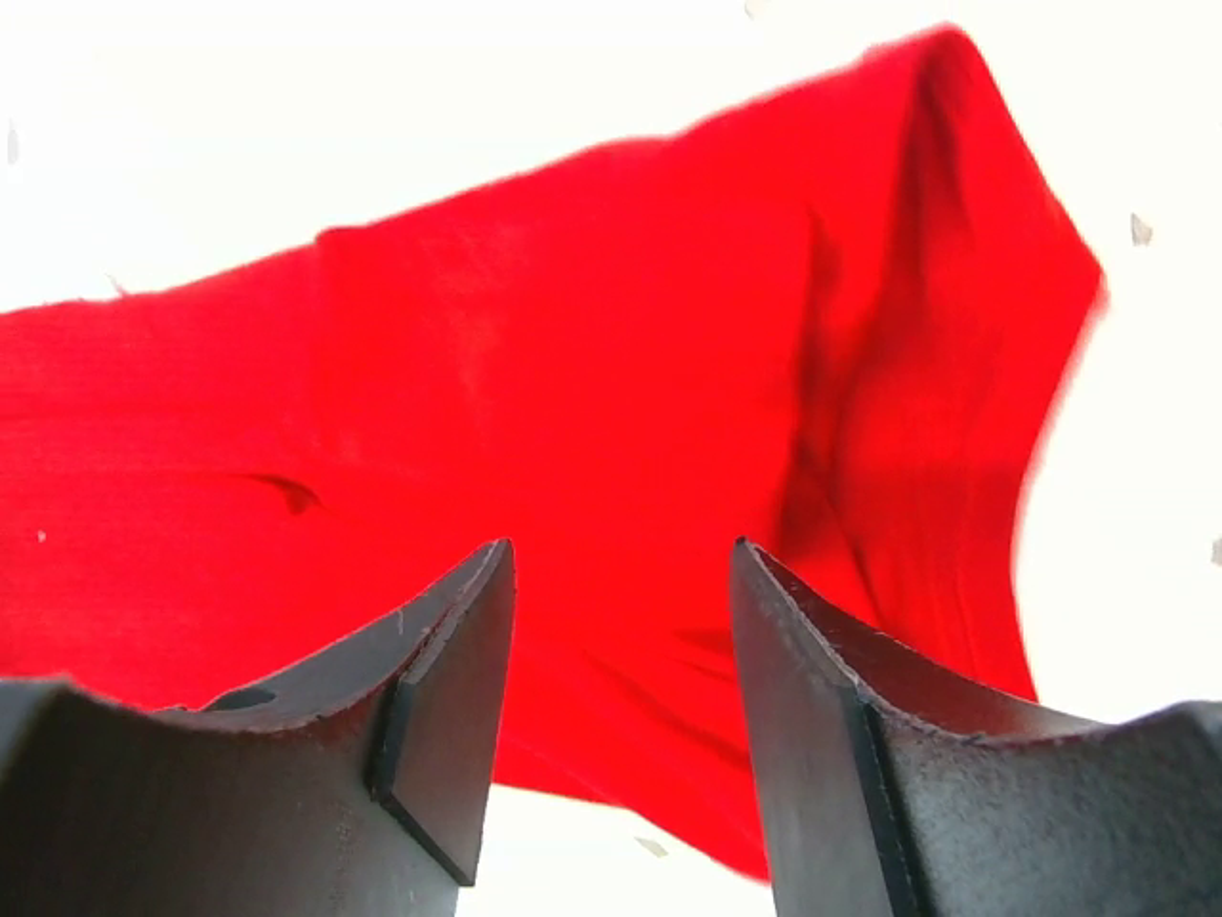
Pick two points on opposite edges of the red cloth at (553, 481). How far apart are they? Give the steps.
Physical span: about 21.1 cm
Edge pixels: (465, 195), (657, 821)
Span in pixels = sqrt((657 - 465)^2 + (821 - 195)^2) = 655 px
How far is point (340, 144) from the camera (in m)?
0.252
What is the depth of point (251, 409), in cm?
28.7
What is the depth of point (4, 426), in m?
0.348
